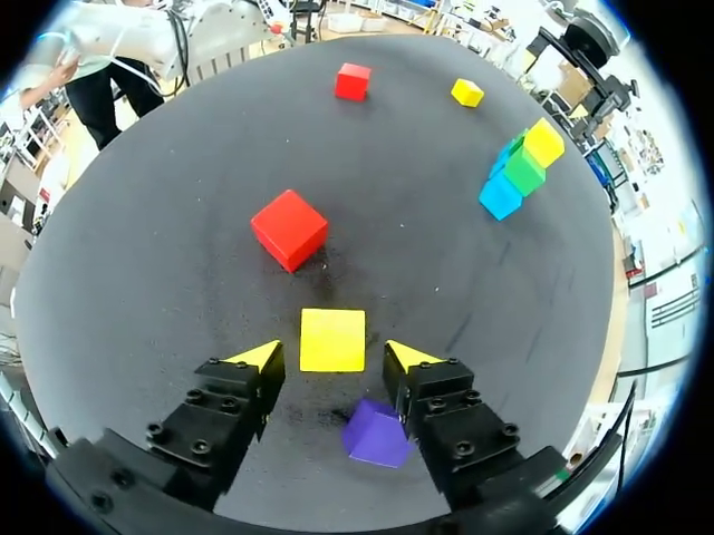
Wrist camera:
Tell me how far it is between the purple cube at [375, 431] and the red cube at [289, 229].
approximately 11.2 centimeters
Ignore everything else; how wide is the yellow cube at [334, 340]?
approximately 3.0 centimeters
Estimate depth: the yellow cube at [334, 340].
approximately 10.5 centimeters
